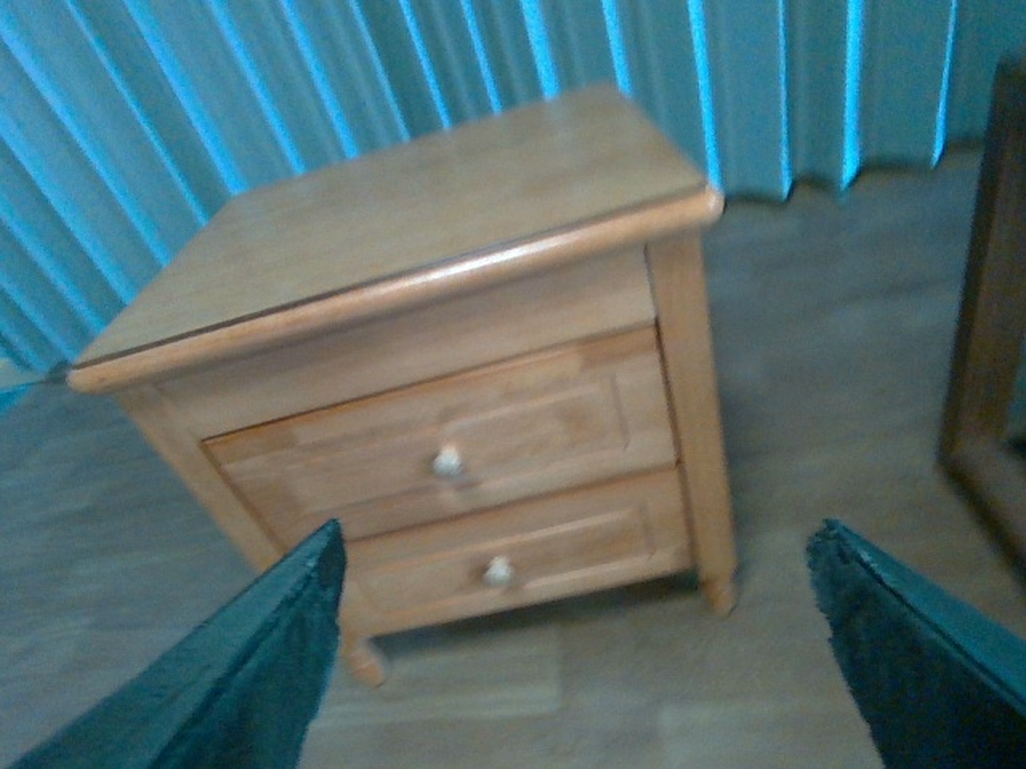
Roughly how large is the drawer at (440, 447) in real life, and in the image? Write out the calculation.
Actual size: about 36.9 cm
Opposite edges: (240, 494), (664, 395)
Size in pixels = sqrt((664 - 240)^2 + (494 - 395)^2) = 435 px
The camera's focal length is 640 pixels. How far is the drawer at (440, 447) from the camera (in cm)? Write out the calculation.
Distance = focal length * actual size / size in pixels = 640 * 36.9 / 435 = 54.3 cm
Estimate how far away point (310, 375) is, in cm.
48.2
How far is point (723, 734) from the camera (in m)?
0.61
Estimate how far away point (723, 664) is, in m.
0.66
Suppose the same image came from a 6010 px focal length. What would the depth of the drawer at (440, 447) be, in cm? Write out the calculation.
Distance = focal length * actual size / size in pixels = 6010 * 36.9 / 435 = 509.8 cm
